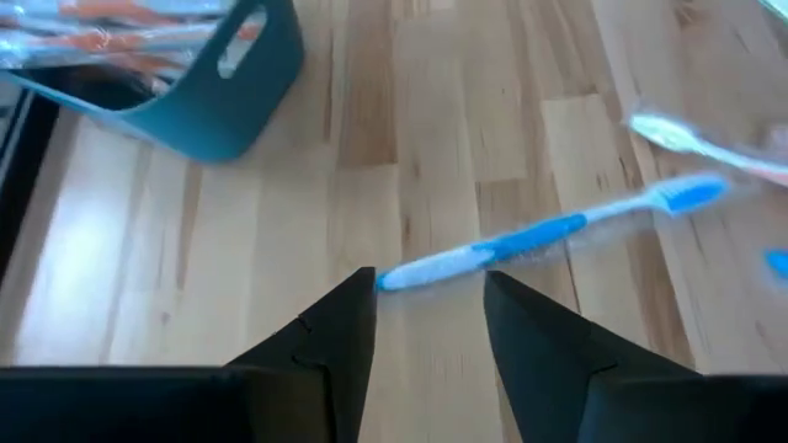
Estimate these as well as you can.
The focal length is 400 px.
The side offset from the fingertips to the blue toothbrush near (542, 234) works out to six centimetres right.
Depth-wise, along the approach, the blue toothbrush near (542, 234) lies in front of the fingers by ten centimetres.
